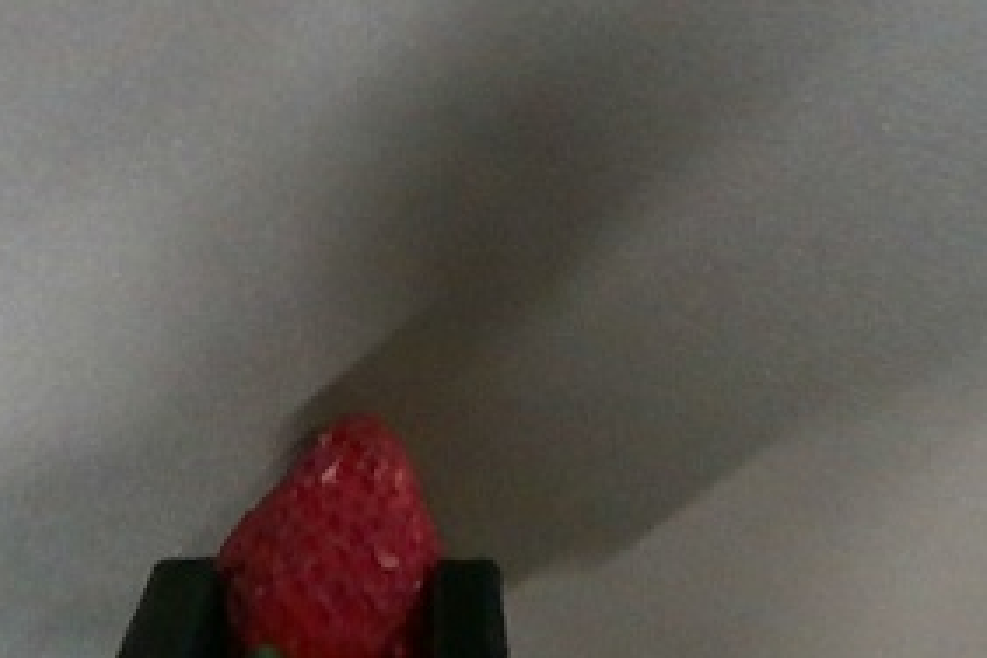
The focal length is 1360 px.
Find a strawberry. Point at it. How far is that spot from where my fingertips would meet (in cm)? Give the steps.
Where the fingertips would meet: pixel (325, 631), depth ≈ 16.4 cm
Strawberry: pixel (323, 568), depth ≈ 15.0 cm
Ahead = object depth - fingertip depth = 15.0 - 16.4 = -1.4 cm
Right of the fingertips ≈ 0.1 cm
Down from the fingertips ≈ -1.2 cm
Distance = √(ahead² + right² + down²) = √((-1.4)² + 0.1² + (-1.2)²) = 1.8 cm
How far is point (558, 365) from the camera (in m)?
0.167
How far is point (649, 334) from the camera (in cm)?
16.6
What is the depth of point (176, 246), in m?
0.164
